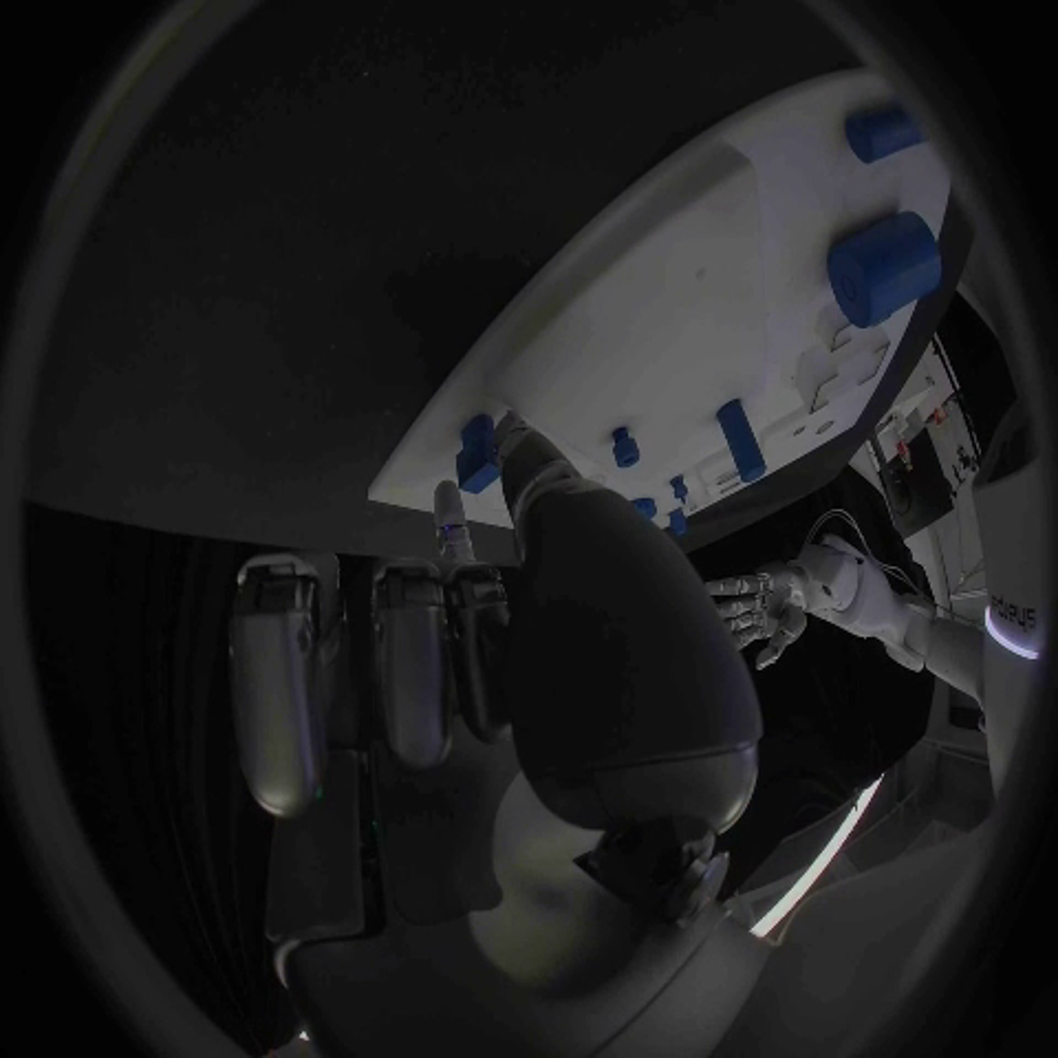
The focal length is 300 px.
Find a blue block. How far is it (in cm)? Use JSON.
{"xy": [737, 428], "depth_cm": 13.8}
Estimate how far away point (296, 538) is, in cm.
21.1
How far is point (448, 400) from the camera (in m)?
0.128
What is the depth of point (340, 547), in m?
0.245
